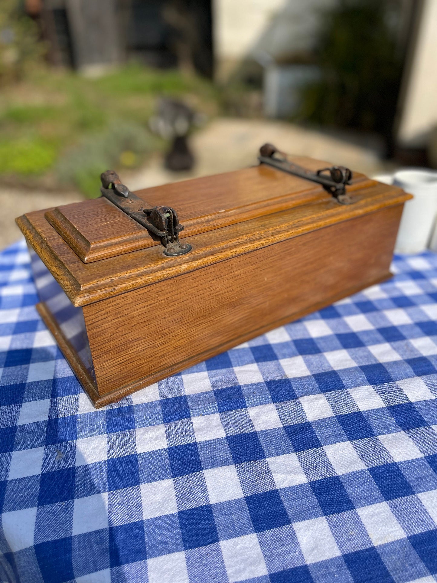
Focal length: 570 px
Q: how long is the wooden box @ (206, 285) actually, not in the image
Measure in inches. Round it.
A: 11
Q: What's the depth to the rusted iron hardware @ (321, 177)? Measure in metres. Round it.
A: 0.50
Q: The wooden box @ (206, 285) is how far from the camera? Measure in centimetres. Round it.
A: 42
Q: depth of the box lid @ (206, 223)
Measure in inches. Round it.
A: 17
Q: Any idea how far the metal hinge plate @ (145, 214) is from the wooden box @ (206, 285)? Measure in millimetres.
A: 70
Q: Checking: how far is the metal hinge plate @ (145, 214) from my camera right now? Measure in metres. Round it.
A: 0.43
